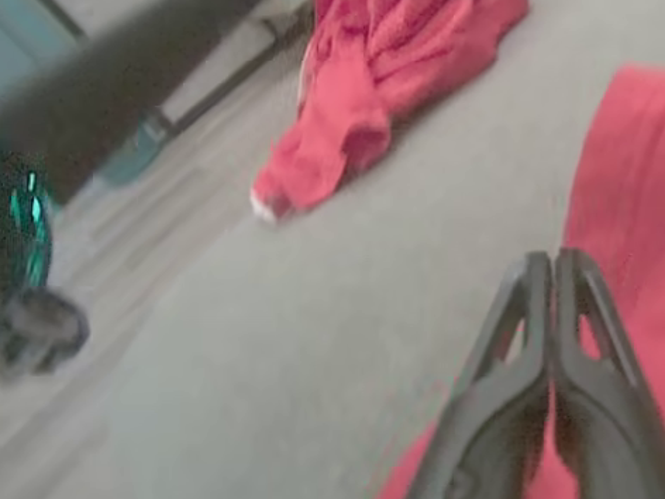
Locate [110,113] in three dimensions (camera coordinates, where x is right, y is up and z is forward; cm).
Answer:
(-6.1, 3.9, 22.2)

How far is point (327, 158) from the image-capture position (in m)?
0.400

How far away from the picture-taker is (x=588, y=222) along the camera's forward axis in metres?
0.156

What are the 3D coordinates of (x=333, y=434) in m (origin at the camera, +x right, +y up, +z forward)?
(0.001, -0.066, 0.263)

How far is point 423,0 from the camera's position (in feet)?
1.286

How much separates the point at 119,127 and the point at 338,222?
16.3 centimetres

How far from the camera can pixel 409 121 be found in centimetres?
39.8

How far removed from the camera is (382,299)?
292mm

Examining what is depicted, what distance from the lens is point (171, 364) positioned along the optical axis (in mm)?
408

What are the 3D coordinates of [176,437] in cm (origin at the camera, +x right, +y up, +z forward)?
(-6.7, -8.5, 35.1)

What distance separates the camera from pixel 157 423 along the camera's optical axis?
14.73 inches

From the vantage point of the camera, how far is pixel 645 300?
0.473 ft

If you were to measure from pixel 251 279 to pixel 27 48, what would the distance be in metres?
2.443

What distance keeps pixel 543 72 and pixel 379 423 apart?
193 millimetres

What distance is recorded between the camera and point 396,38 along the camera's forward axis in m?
0.402

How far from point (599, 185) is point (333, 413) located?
0.152 m
